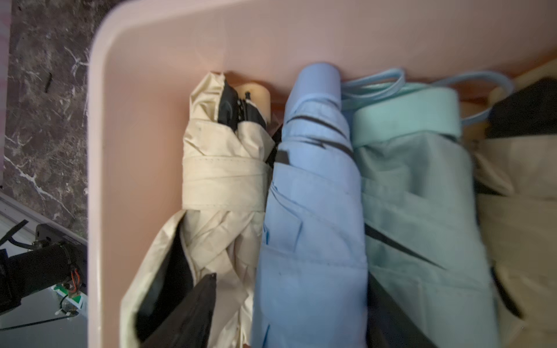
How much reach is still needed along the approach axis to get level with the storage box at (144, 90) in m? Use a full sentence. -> Along where the gripper points, the separation between its tips and the storage box at (144, 90) is 0.066 m.
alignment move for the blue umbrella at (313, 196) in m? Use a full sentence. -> To aim the arm at the blue umbrella at (313, 196), jog it 0.011 m to the right and 0.042 m up.
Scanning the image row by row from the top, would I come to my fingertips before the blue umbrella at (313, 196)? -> No.
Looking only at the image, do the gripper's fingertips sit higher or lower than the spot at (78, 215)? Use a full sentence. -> The gripper's fingertips are lower in the image.
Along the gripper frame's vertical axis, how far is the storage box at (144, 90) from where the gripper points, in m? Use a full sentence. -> The TCP, moving up or down in the gripper frame to center on the storage box at (144, 90), needs to go 0.078 m up.
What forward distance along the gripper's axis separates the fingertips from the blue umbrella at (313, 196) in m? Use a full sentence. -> The approach depth from the fingertips to the blue umbrella at (313, 196) is about 0.011 m.
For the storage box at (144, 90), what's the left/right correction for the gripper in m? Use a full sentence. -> Taken left-right from the claw, the storage box at (144, 90) is located 0.087 m to the left.
